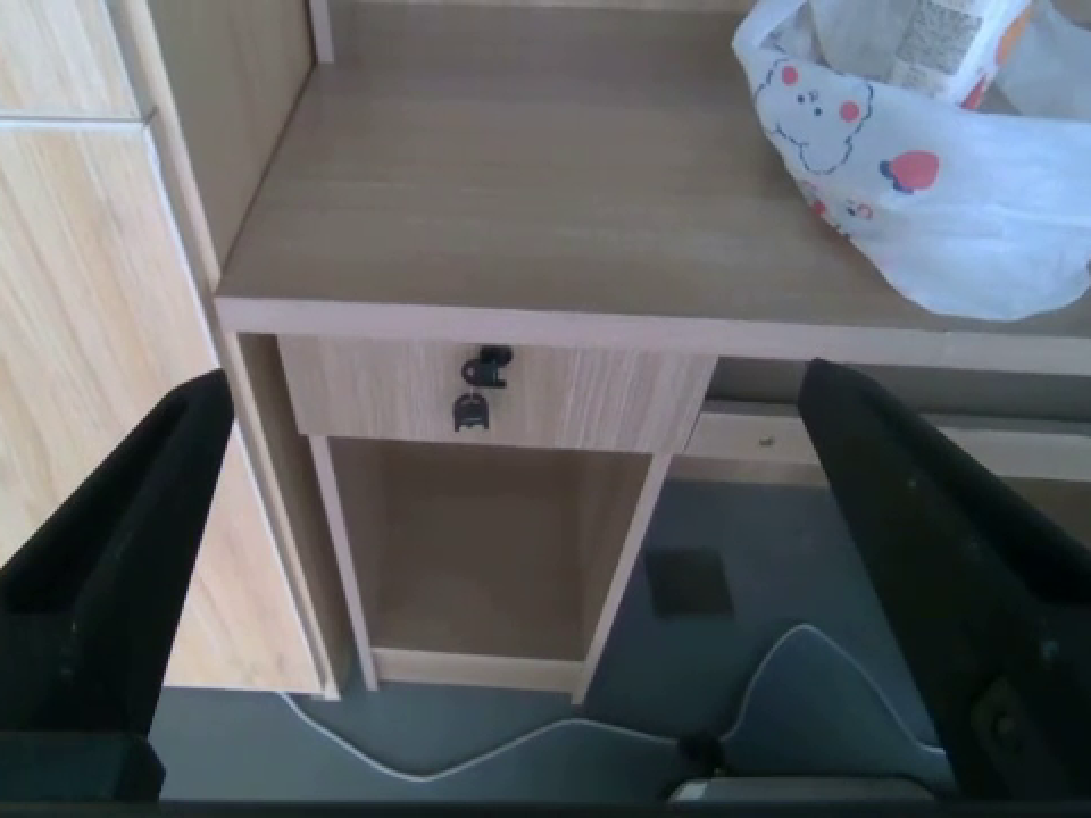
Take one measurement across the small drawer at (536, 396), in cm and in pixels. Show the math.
True size ≈ 29.0 cm
Opposite edges: (289, 385), (698, 404)
Size in pixels = √((698 - 289)² + (404 - 385)²) = 409 px
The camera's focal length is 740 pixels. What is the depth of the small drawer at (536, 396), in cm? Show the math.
Distance from the camera = focal length · true size / size in pixels = 740 · 29.0 / 409 = 52.5 cm
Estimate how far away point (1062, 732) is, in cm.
7.1
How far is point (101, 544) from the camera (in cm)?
9.3
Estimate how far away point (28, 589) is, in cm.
8.4
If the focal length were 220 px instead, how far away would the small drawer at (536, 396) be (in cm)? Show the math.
Distance from the camera = focal length · true size / size in pixels = 220 · 29.0 / 409 = 15.6 cm
